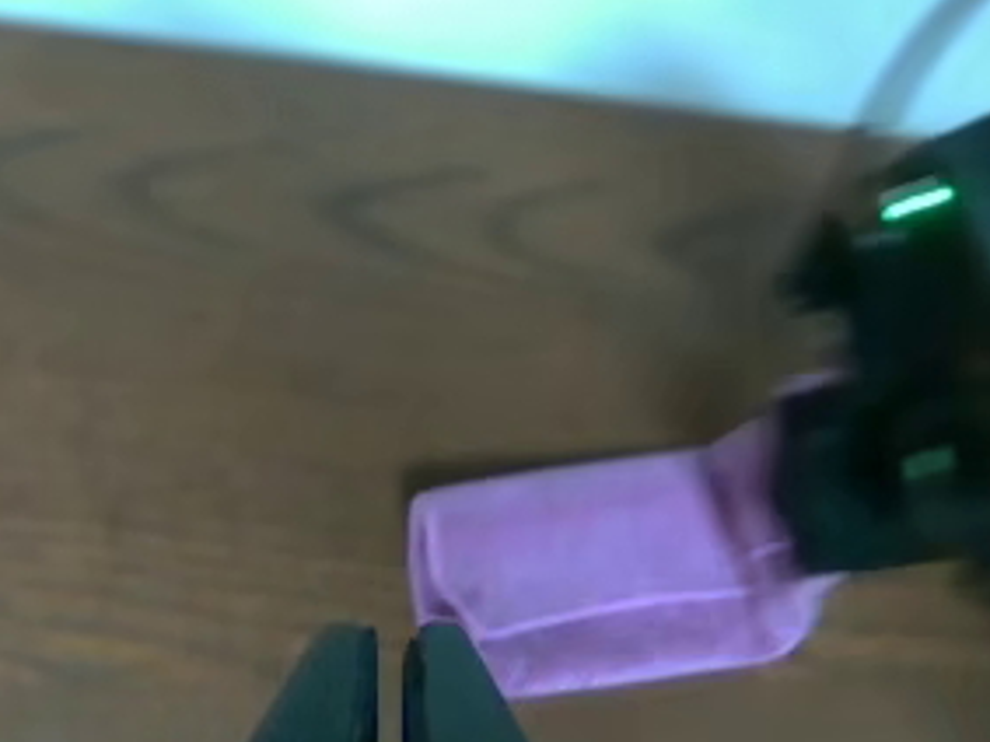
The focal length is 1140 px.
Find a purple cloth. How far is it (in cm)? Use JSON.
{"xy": [610, 575], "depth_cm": 55.1}
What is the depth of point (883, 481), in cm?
37.8
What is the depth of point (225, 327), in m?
0.575
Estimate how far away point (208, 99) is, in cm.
64.2
